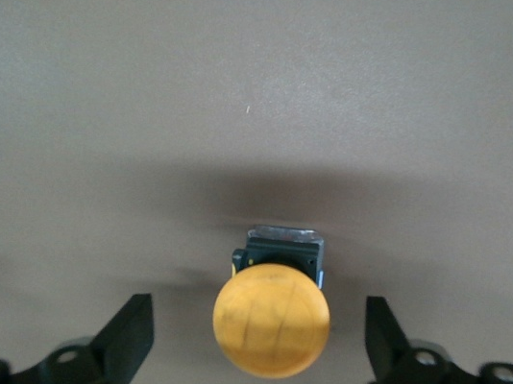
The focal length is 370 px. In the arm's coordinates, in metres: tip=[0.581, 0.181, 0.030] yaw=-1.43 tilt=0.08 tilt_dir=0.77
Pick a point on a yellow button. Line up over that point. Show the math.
Yellow button: at (271, 319)
Going straight down, the gripper lands at: (263, 306)
Offset right in the picture ≈ 0.007 m
Offset up in the picture ≈ 0.013 m, ignoring height (the point only appears below the landing spot because of the viewpoint)
Picture right, in the arm's axes = (cos(yaw), sin(yaw)) = (cos(-1.43), sin(-1.43)) = (0.140, -0.990)
Picture up, in the arm's axes = (-sin(yaw), cos(yaw)) = (0.990, 0.140)
Move = offset right × picture right + offset up × picture up = 0.007 × (0.140, -0.990) + 0.013 × (0.990, 0.140) = (0.014, -0.005) m
Goal = tip + move = (0.581, 0.181) + (0.014, -0.005) = (0.595, 0.176) m
Distance to move = √(0.014² + (-0.005)²) = 0.015 m
Lined up to begin with (within 0.02 m)? 0.015 < 0.02, so yes
